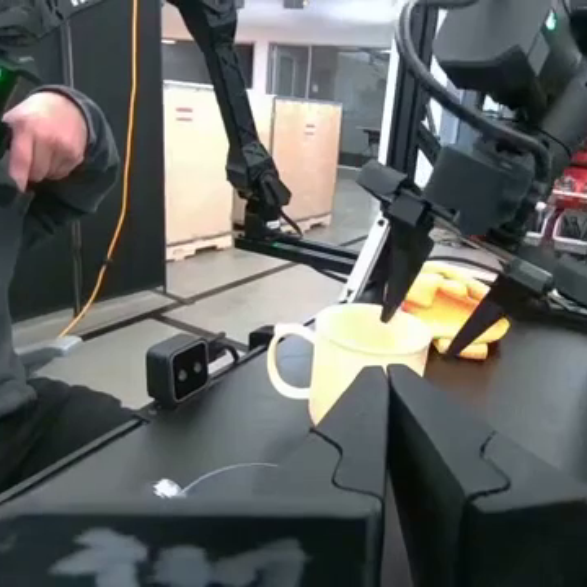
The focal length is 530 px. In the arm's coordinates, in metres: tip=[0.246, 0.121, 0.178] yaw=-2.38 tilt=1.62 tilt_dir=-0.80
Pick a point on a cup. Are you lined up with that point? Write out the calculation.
Cup: pixel (356, 343)
Where the gripper would land, going straight down: below the image
Gap right in the image ≈ 0.013 m
Gap up in the image ≈ 0.254 m
Image right, in the arm's axes = (cos(yaw), sin(yaw)) = (cos(-2.38), sin(-2.38)) = (-0.724, -0.690)
Image up, in the arm's axes = (-sin(yaw), cos(yaw)) = (0.690, -0.724)
Move = gap right * image right + gap up * image up = 0.013 * (-0.724, -0.690) + 0.254 * (0.690, -0.724) = (0.166, -0.193) m
Target = tip + move = (0.246, 0.121) + (0.166, -0.193) = (0.412, -0.072) m
Length of the move = sqrt(0.166^2 + (-0.193)^2) = 0.255 m
Lined up (within 0.02 m)? 0.255 >= 0.02, so no
